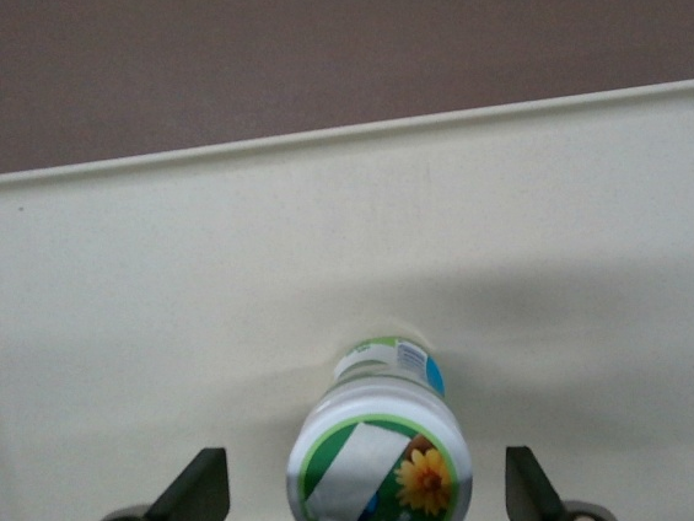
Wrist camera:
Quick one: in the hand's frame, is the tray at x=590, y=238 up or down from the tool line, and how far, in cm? 6.8 cm up
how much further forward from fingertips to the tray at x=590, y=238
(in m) 0.066 m
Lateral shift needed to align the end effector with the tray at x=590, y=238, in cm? 9.5 cm to the right
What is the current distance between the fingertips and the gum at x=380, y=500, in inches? 0.8 in
